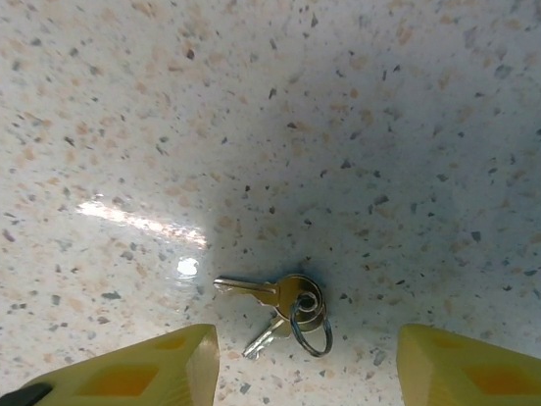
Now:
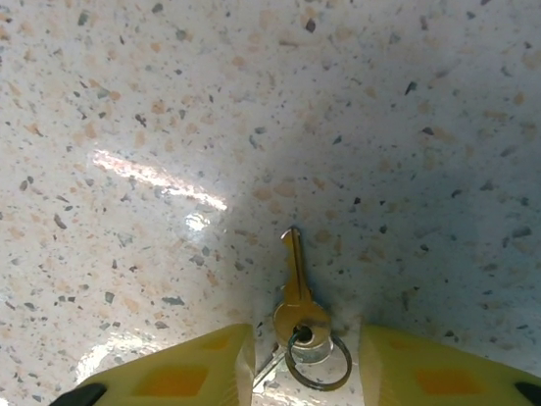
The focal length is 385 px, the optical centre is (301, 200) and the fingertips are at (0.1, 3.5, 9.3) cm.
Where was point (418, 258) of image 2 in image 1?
[304, 231]
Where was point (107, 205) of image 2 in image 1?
[48, 216]
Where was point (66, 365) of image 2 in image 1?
[21, 371]
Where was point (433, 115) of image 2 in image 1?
[293, 112]
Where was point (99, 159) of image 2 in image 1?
[38, 177]
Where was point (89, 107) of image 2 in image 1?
[26, 134]
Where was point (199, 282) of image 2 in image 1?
[131, 276]
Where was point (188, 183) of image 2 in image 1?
[112, 189]
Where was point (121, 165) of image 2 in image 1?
[56, 180]
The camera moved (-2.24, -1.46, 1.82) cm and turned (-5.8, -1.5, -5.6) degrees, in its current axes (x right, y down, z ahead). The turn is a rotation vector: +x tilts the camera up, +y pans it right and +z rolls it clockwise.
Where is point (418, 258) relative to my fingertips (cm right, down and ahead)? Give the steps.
Match in image 1: (304, 231)
Lens distortion: small
With the camera's turn undone = (304, 231) rotated by (5.8, 1.5, 5.6) degrees = (313, 193)
Parallax in x = 313 - 418 = -105 px
Pixels from centre = 313 - 301 = 12 px
Depth = (focal length × move right - pixels from centre × move ahead) / parallax = (385 × (-2.24) - 12 × 1.82) / (-105) = (-862.4 - 21.84) / (-105) = -884.24 / (-105) = 8.4 cm
Right of the camera = (x - centre x) × depth / focal length = (418 - 301) × 8.4 / 385 = 2.6 cm
Down from the camera = (y - centre y) × depth / focal length = (258 - 200) × 8.4 / 385 = 1.3 cm
From the fingertips = (right, down, depth) - fingertips = (2.6, 1.3, 8.4) - (0.1, 3.5, 9.3) = (2.5, -2.2, -0.9) cm
If I closed now, would that point be between the fingertips? no
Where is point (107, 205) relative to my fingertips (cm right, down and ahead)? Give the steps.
Match in image 1: (48, 216)
Lens distortion: small
With the camera's turn undone = (48, 216) rotated by (5.8, 1.5, 5.6) degrees = (63, 153)
Parallax in y = 153 - 205 = -52 px
Pixels from centre = 153 - 200 = -47 px
Depth = (focal length × move down - pixels from centre × move ahead) / parallax = (385 × (-1.46) - (-47) × 1.82) / (-52) = (-562.1 - (-85.54)) / (-52) = -476.56 / (-52) = 9.2 cm
Right of the camera = (x - centre x) × depth / focal length = (107 - 301) × 9.2 / 385 = -4.6 cm
Down from the camera = (y - centre y) × depth / focal length = (205 - 200) × 9.2 / 385 = 0.1 cm
From the fingertips = (right, down, depth) - fingertips = (-4.6, 0.1, 9.2) - (0.1, 3.5, 9.3) = (-4.7, -3.4, -0.1) cm
If I closed now, would that point be between the fingertips? no
